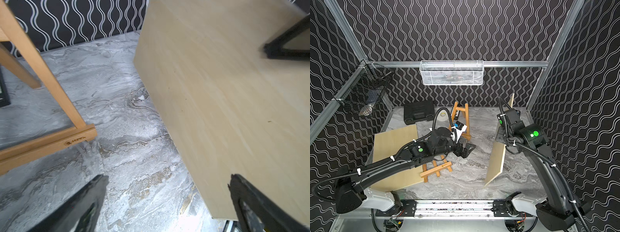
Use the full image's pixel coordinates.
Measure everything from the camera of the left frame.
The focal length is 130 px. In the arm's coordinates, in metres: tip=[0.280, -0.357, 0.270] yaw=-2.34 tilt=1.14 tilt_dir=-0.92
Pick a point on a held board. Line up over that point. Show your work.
Held board: pixel (238, 100)
Spot straight below the gripper: (133, 204)
Error right in the image: about 0.107 m
Error up in the image: about 0.108 m
Image right, in the arm's axes = (cos(yaw), sin(yaw)) = (cos(-2.34), sin(-2.34)) = (-0.696, -0.718)
Image up, in the arm's axes = (-sin(yaw), cos(yaw)) = (0.718, -0.696)
Move = error right * image right + error up * image up = 0.107 * (-0.696, -0.718) + 0.108 * (0.718, -0.696) = (0.003, -0.152) m
Goal = tip + move = (0.280, -0.357) + (0.003, -0.152) = (0.283, -0.509) m
Distance to move = sqrt(0.003^2 + (-0.152)^2) = 0.152 m
Lined up already (within 0.02 m)? 0.152 >= 0.02, so no
